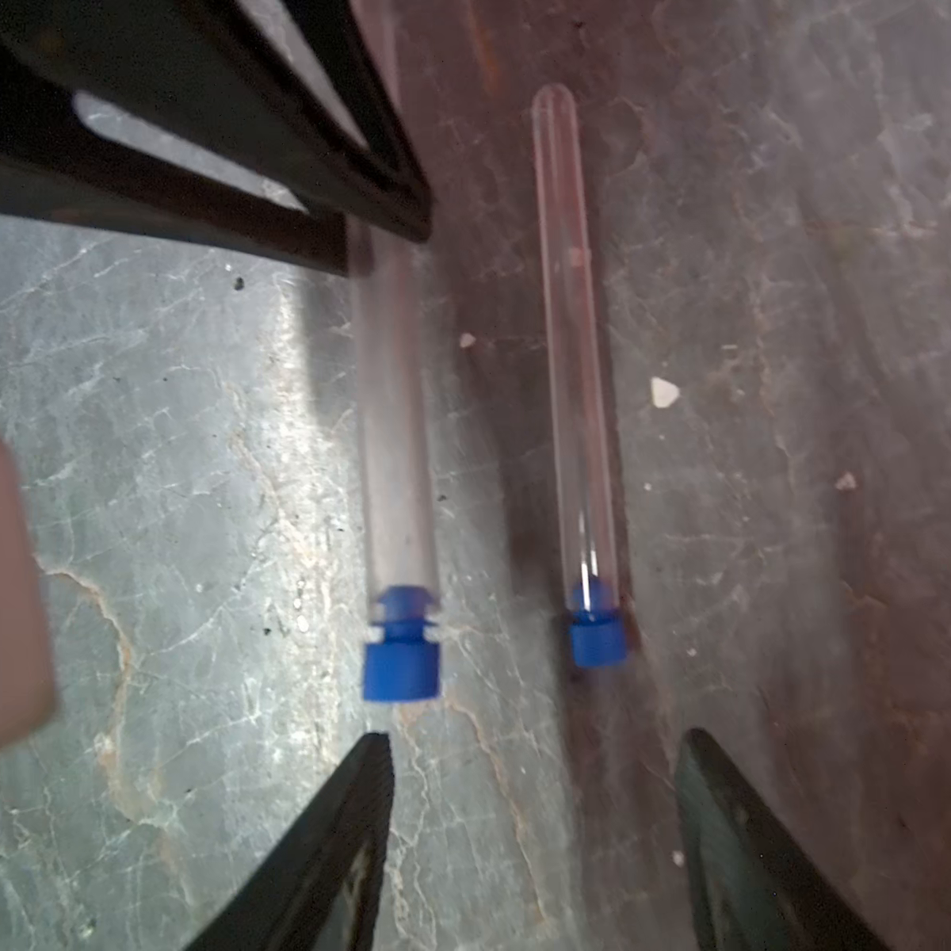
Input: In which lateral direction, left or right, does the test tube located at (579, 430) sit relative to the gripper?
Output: Right
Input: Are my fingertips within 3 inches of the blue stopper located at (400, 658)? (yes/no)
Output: Yes
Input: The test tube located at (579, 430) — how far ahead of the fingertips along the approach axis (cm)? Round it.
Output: About 9 centimeters
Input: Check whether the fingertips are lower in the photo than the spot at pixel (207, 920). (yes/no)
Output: No
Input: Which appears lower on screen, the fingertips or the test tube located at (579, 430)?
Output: The fingertips
